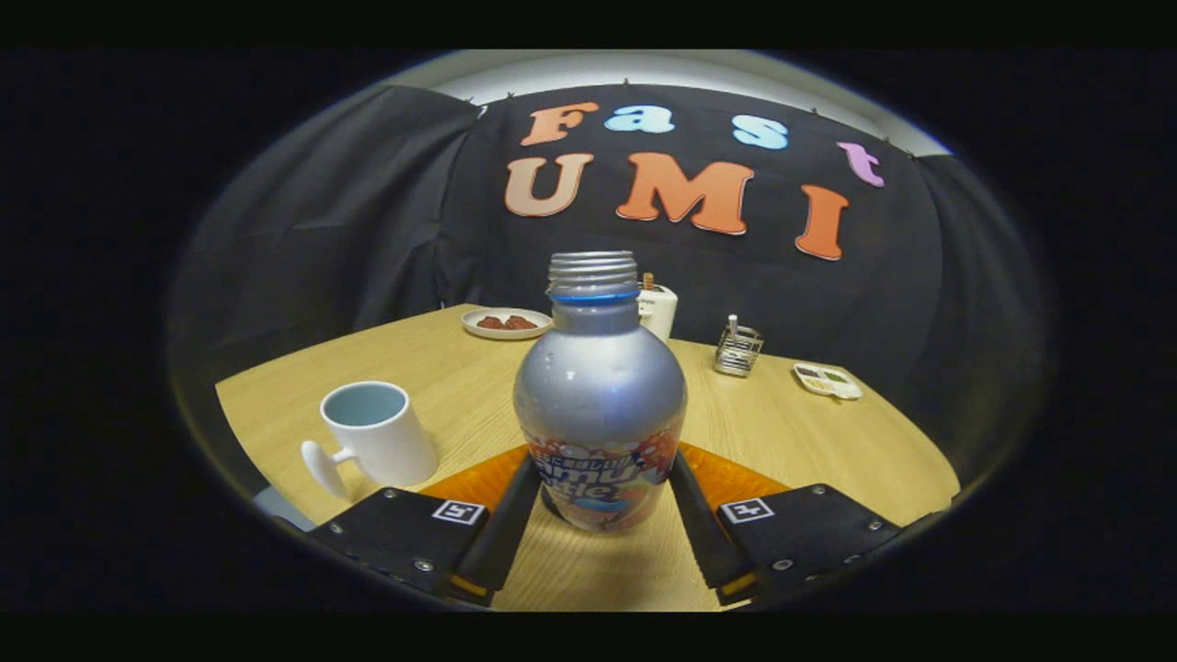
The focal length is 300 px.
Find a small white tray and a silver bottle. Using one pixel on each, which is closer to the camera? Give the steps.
Small white tray: pixel (828, 379), depth: about 48.7 cm
Silver bottle: pixel (599, 386), depth: about 9.1 cm
Compare the depths: 9.1 < 48.7
Closer: silver bottle
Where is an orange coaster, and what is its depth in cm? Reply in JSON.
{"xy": [736, 478], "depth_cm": 10.0}
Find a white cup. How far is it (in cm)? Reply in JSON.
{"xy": [376, 432], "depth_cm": 14.3}
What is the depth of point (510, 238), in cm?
89.3
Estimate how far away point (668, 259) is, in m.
0.76
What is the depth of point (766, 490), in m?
0.09
